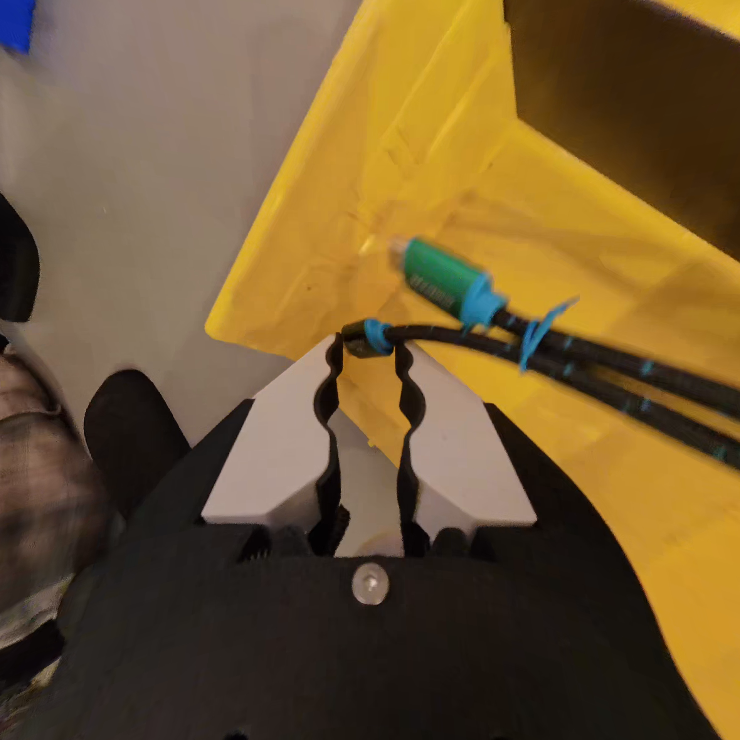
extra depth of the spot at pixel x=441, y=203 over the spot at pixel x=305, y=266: 3.3cm.
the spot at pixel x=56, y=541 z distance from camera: 32.5cm.
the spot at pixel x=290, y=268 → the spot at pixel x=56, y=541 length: 42.5cm.
